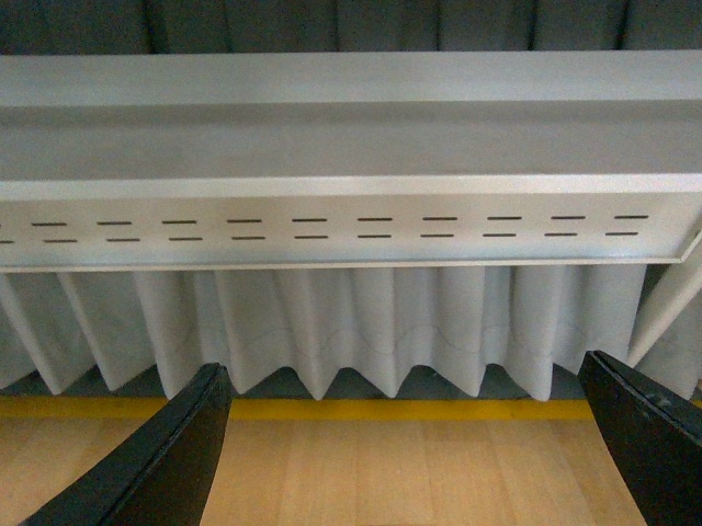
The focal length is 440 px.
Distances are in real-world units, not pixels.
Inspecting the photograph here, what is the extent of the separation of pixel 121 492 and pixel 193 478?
20 mm

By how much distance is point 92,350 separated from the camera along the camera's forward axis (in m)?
0.792

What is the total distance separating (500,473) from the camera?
2.295 ft

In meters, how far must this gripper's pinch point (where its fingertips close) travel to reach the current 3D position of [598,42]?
0.627

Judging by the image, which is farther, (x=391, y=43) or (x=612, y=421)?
(x=391, y=43)

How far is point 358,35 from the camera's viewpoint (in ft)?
1.756

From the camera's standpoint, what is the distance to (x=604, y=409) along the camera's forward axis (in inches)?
3.57

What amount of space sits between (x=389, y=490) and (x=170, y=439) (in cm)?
69.8

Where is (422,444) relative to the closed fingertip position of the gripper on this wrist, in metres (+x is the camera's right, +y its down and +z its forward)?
(0.113, 0.276, 0.636)

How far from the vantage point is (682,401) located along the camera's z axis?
78 millimetres

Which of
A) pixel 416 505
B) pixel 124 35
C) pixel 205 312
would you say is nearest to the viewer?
pixel 124 35

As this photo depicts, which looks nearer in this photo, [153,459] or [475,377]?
[153,459]

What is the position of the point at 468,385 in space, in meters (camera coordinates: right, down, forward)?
(0.202, 0.201, 0.749)

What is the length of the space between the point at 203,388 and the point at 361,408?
72.7 centimetres

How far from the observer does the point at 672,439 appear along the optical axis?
0.073 meters

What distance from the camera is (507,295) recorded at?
2.544ft

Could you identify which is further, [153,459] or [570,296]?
[570,296]

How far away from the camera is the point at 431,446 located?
734mm

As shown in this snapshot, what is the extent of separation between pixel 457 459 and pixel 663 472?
709 millimetres

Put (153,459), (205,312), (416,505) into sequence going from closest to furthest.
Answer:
(153,459) < (416,505) < (205,312)

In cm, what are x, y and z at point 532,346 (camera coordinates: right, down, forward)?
(31.6, 13.7, 75.9)

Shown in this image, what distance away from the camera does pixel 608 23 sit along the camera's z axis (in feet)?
1.764

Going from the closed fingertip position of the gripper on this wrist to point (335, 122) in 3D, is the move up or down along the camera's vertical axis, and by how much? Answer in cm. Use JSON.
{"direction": "up", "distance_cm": 19.7}

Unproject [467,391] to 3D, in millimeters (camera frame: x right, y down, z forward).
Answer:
(200, 213, 750)

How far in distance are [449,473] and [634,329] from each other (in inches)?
15.29

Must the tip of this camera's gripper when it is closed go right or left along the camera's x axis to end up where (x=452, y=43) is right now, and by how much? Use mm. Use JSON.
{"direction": "right", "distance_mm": 120}

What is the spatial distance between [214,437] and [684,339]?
0.917m
